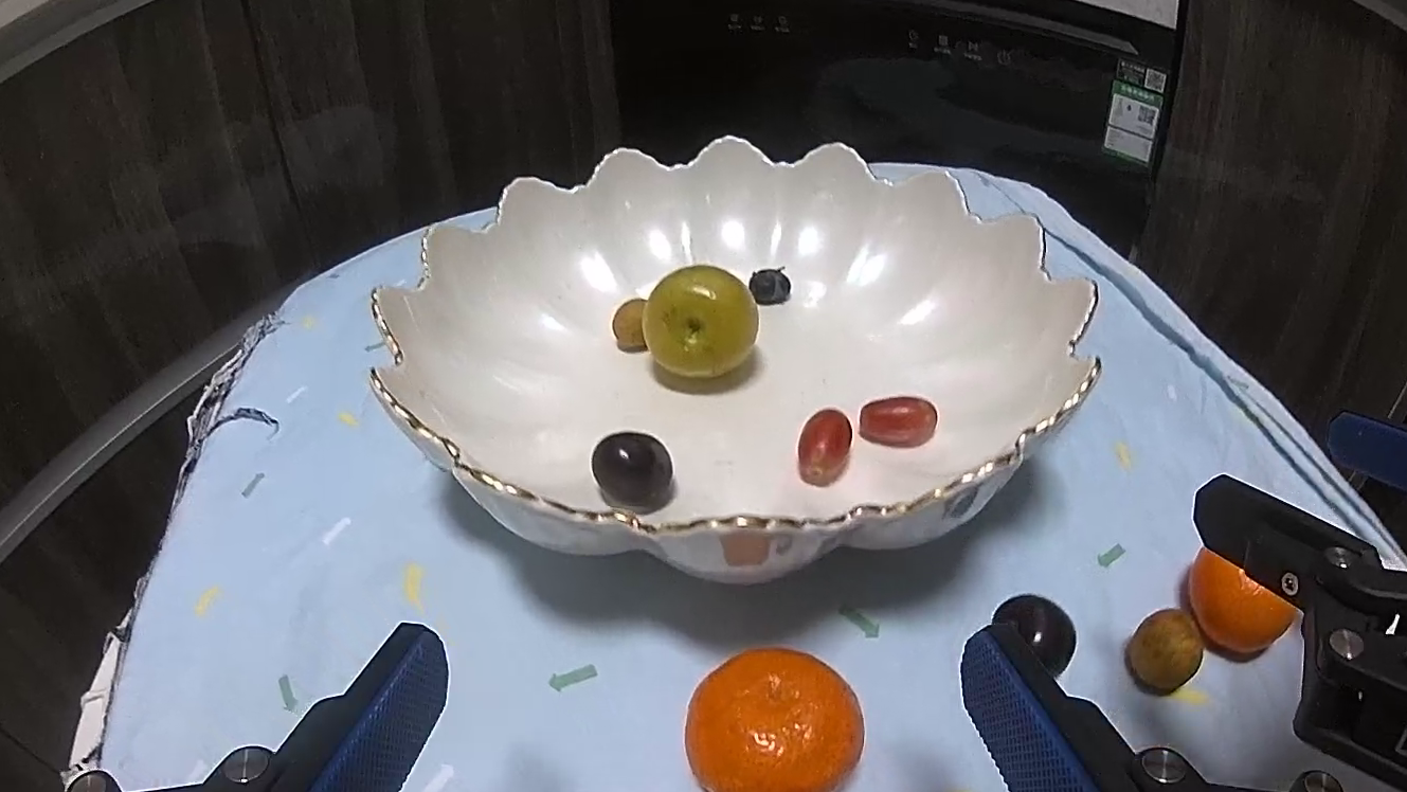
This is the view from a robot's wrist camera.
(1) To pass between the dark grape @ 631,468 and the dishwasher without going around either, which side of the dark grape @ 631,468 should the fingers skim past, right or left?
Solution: right
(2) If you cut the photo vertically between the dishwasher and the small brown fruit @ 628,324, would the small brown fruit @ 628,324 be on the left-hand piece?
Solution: yes
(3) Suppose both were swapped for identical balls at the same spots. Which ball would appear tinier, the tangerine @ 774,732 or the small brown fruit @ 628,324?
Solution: the small brown fruit
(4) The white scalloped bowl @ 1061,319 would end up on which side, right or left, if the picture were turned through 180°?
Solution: left
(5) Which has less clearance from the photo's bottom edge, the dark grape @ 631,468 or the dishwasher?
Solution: the dark grape
